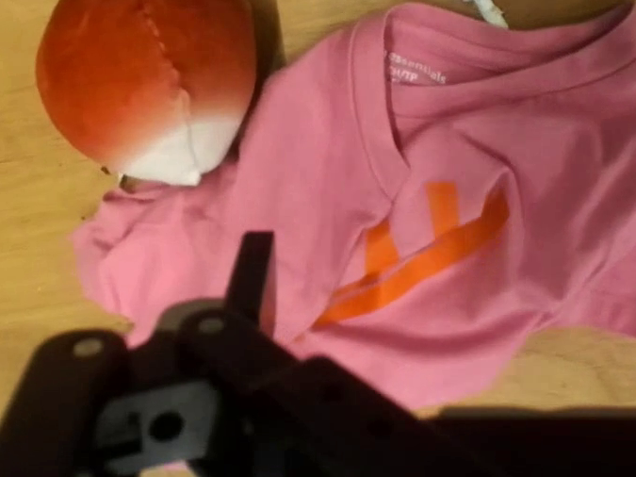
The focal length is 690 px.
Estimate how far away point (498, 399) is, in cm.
30.2
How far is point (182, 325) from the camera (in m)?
0.115
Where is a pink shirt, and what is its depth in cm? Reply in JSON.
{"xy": [310, 156], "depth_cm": 25.5}
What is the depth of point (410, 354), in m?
0.276
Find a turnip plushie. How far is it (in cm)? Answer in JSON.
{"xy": [146, 63], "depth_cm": 21.4}
